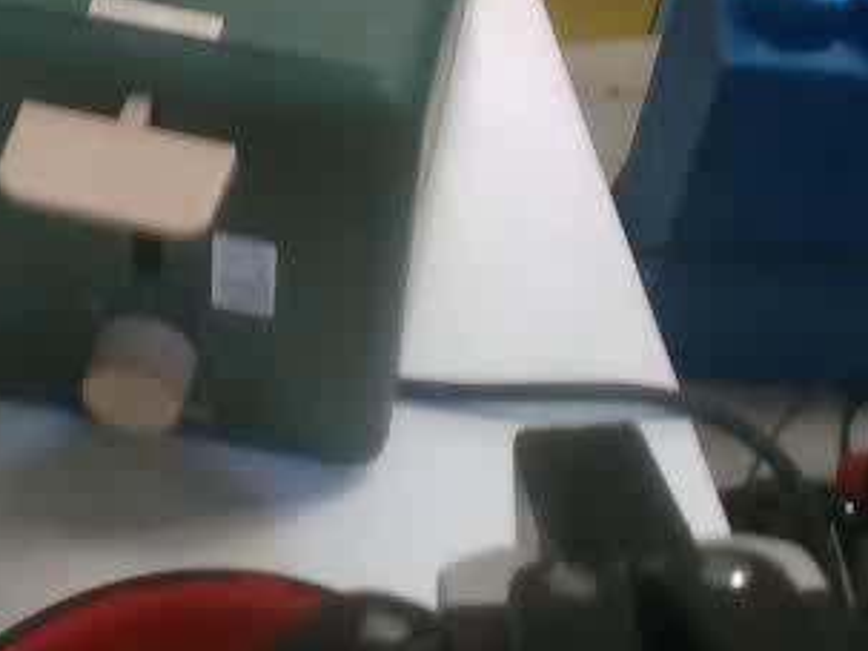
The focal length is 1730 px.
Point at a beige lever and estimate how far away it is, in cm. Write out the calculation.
Position in the image: (107, 170)
Edges: (9, 134), (225, 188)
Size in pixels = sqrt((225 - 9)^2 + (188 - 134)^2) = 223 px
Real size: about 5.0 cm
Depth = focal length * real size / size in pixels = 1730 * 5.0 / 223 = 38.8 cm
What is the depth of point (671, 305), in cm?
115.1
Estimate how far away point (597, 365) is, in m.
0.533
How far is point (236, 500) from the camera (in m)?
0.498
